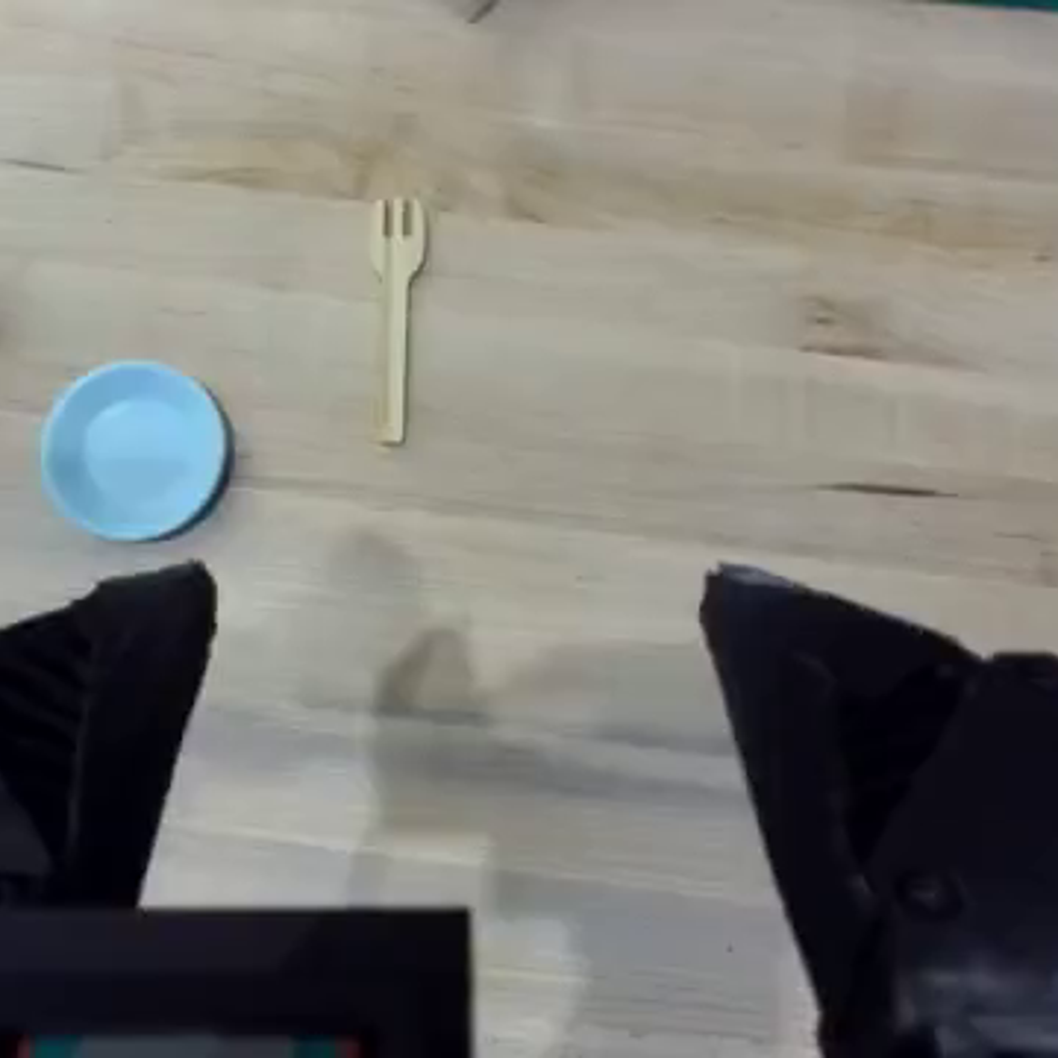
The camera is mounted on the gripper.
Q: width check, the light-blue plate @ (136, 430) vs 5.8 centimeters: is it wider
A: yep
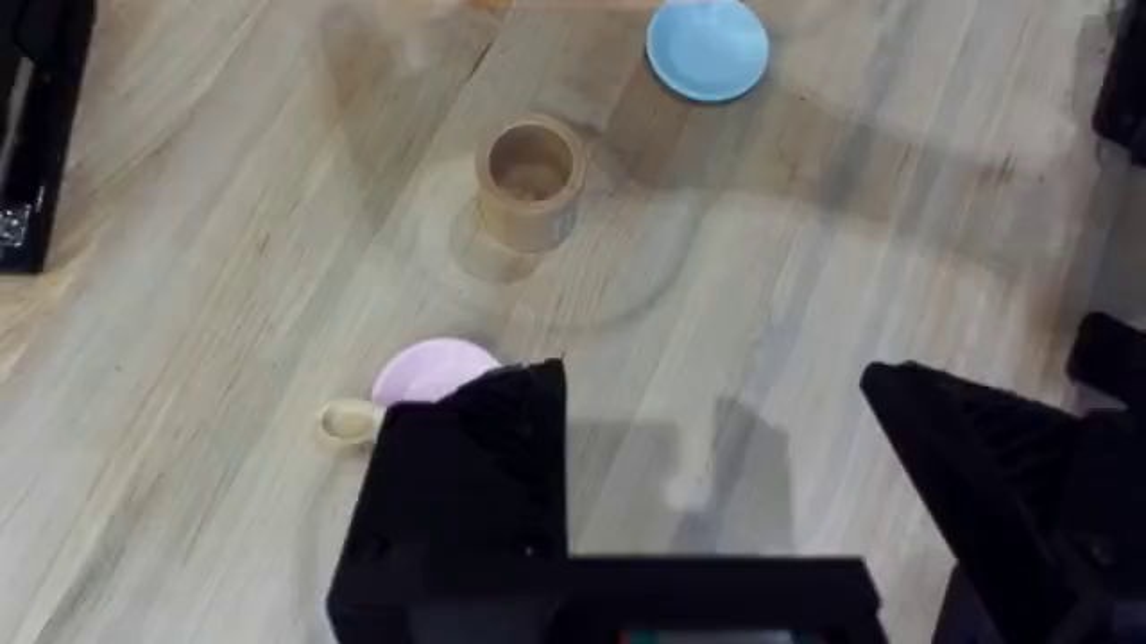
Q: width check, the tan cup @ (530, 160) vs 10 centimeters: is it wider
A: nope
